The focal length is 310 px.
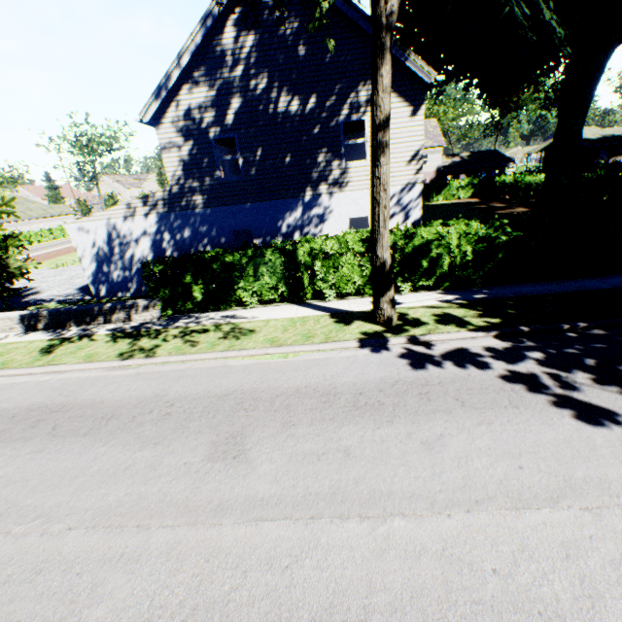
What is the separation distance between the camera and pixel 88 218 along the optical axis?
13.4 m

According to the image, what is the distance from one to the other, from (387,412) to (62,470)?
18.6 feet

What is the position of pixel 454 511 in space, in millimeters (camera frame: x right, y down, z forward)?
(1814, 2540, 3936)

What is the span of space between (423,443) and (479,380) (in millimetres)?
2183

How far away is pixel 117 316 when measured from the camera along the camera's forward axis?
1119 centimetres

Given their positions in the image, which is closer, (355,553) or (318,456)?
(355,553)

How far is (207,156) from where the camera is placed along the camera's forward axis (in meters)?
12.3

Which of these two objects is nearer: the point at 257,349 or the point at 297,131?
the point at 257,349

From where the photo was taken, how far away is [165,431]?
589 centimetres

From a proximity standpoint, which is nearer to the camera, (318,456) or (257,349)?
(318,456)

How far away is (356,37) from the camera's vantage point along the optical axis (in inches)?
423

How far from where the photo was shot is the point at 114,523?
169 inches

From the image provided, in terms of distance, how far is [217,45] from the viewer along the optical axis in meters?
10.9

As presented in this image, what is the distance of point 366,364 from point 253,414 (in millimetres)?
2798

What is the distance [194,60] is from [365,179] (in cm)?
747

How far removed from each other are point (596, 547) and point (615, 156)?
67620 mm

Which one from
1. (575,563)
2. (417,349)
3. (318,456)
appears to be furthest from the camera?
(417,349)

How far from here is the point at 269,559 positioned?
3.66 meters

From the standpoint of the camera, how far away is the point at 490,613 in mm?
3012

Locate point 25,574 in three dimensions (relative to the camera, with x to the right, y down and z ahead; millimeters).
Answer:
(-3486, 3225, 3801)

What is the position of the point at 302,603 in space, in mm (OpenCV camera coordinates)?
(-86, 3050, 3248)

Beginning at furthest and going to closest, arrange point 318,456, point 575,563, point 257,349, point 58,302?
point 58,302 > point 257,349 > point 318,456 > point 575,563

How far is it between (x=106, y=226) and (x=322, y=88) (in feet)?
34.5
